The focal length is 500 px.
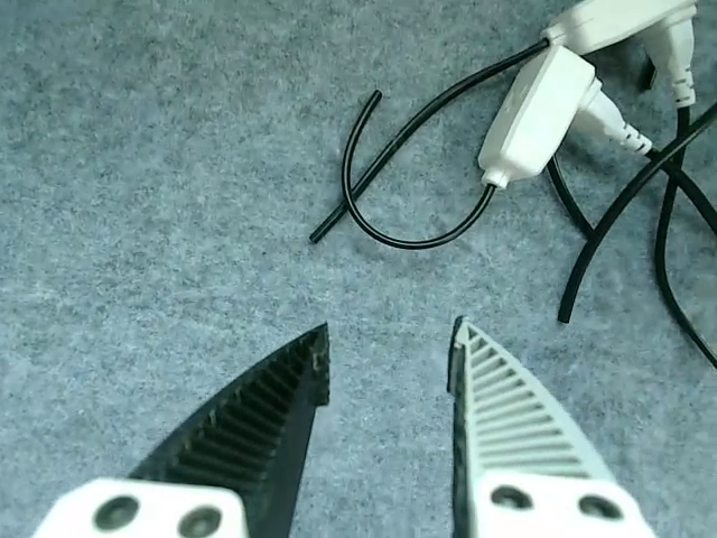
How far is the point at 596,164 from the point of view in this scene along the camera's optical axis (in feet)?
0.742

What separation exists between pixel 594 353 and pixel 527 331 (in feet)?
0.108

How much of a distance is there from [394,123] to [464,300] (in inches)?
3.23

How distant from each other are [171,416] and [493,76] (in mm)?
199

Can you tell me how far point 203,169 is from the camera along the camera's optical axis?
0.686ft

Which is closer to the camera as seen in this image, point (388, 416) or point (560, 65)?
point (560, 65)

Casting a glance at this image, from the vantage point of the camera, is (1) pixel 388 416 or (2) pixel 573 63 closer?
(2) pixel 573 63

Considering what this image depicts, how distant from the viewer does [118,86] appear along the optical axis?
0.206 meters

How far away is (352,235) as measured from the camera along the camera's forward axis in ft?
0.708

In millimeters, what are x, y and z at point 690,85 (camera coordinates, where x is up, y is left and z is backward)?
(75, -136, -207)

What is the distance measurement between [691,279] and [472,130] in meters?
0.122

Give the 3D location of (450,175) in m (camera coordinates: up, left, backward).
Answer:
(0.041, -0.040, -0.220)

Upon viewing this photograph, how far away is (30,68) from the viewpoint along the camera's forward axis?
0.202 metres

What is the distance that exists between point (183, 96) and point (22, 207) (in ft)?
0.255

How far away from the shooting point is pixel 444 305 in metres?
0.220

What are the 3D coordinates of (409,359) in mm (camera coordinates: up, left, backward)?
(-39, -22, -219)

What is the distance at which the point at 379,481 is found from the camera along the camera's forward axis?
219 mm

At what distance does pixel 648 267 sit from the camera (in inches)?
9.03

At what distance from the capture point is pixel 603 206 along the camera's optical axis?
0.227 m

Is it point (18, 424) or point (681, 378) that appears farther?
point (681, 378)

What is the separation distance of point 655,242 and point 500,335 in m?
0.083
